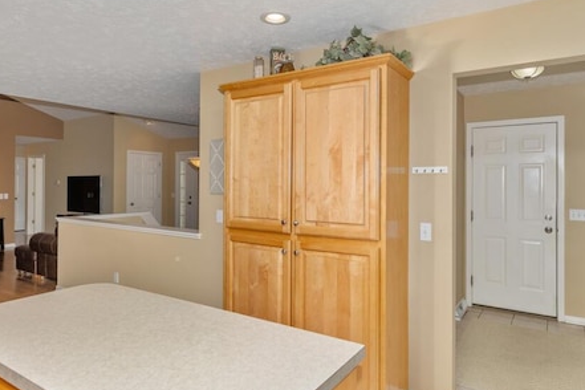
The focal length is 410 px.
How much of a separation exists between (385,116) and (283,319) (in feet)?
4.46

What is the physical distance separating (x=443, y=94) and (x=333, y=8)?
0.84m

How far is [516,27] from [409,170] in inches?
39.3

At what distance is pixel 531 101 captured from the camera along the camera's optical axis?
414 cm

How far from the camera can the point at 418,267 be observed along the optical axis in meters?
2.58

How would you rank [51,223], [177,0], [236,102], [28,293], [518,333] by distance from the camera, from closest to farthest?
[177,0], [236,102], [518,333], [28,293], [51,223]

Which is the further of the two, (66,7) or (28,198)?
(28,198)

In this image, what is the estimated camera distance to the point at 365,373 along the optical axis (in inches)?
91.0

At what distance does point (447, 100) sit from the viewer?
7.96ft

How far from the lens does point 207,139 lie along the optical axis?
142 inches

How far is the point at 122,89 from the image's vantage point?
4.33 meters

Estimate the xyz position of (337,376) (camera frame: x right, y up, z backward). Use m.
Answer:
(0.12, -0.47, -1.09)

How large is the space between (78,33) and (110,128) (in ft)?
18.0

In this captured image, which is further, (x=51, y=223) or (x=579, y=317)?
(x=51, y=223)

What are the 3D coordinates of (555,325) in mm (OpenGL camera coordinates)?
(2531, -1249, -3964)

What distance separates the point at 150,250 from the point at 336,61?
105 inches

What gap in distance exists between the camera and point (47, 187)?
916cm

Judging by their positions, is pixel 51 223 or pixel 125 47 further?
pixel 51 223

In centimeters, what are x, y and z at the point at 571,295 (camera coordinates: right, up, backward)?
(273, -97, -401)

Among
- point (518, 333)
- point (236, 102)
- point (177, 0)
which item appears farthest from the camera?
point (518, 333)

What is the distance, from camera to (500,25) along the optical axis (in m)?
2.25

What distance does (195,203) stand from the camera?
29.8 feet

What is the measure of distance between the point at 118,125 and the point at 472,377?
717cm
